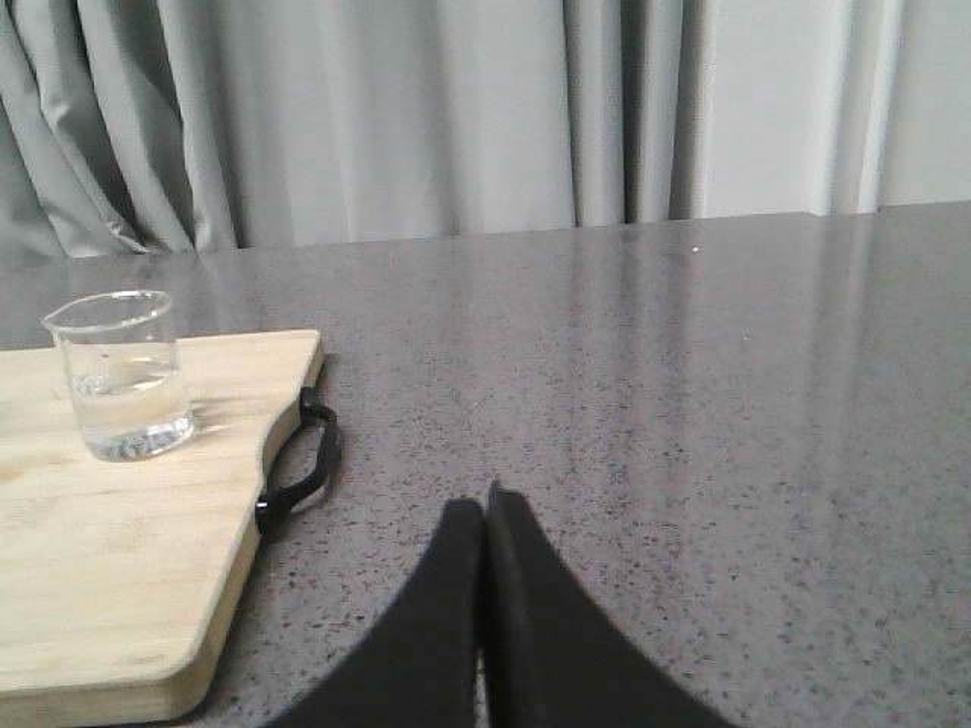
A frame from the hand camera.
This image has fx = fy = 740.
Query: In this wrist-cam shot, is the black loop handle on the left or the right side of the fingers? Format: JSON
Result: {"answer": "left"}
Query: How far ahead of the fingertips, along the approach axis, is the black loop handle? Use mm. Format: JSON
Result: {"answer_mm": 153}
